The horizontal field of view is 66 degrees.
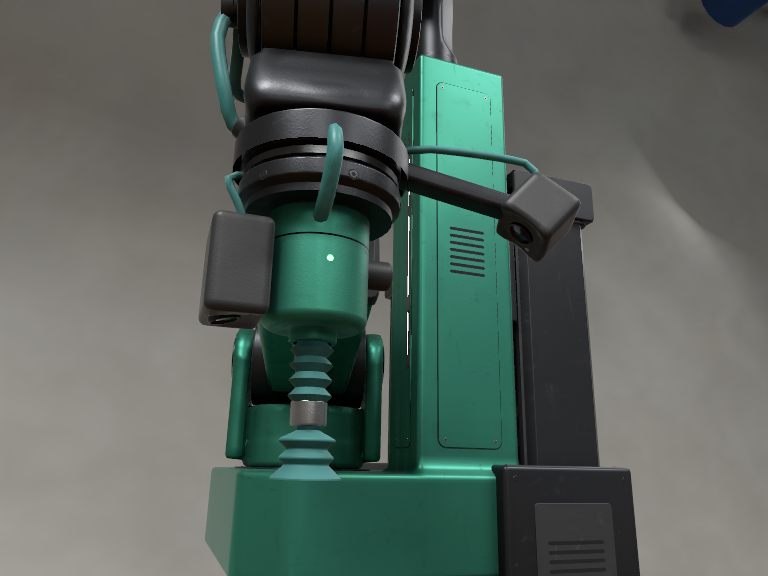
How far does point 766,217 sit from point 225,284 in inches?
139.25

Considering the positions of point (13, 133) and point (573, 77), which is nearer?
point (13, 133)

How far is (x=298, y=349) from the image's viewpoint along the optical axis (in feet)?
0.705

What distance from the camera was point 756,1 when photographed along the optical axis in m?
2.877

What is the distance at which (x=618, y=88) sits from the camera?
2.938 meters

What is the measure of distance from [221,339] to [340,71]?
5.966 feet

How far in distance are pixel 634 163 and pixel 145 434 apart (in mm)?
2414

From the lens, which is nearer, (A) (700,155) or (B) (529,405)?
(B) (529,405)

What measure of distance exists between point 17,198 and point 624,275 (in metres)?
2.349

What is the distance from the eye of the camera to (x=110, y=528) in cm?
170.7

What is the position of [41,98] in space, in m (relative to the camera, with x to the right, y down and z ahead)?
(-1.124, -0.622, 1.954)

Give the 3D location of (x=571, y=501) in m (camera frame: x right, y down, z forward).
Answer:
(0.180, 0.204, 0.570)

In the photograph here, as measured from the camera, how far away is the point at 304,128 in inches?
8.17

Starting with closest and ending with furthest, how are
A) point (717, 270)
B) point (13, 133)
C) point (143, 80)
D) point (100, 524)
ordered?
point (100, 524) < point (13, 133) < point (143, 80) < point (717, 270)

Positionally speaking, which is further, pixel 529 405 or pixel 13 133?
pixel 13 133

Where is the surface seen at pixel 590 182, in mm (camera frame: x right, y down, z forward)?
(939, -480, 2709)

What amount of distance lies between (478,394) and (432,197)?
0.380 meters

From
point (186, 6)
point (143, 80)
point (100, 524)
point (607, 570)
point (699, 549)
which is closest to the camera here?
point (607, 570)

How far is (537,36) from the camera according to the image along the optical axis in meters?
2.835

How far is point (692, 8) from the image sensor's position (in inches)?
130.75

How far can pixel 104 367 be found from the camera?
5.941 feet

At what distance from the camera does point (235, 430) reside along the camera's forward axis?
684mm

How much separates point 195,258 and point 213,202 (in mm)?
214
